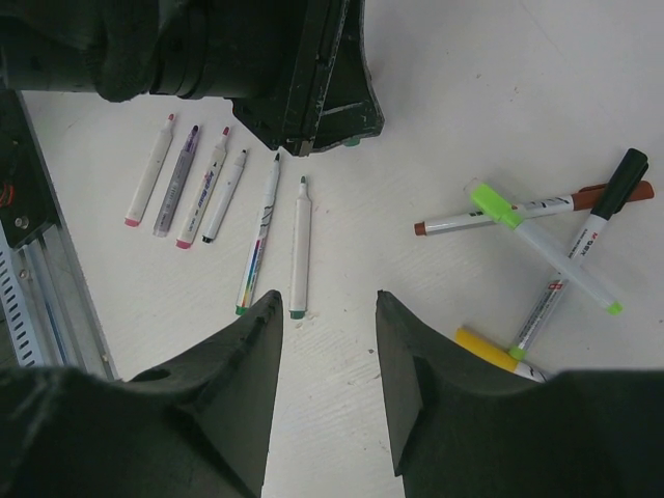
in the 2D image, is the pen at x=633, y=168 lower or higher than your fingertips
higher

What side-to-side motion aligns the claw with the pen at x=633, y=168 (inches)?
right: 6.8 in

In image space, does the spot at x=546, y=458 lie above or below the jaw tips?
below

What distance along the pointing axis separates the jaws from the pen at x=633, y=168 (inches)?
about 4.0 in

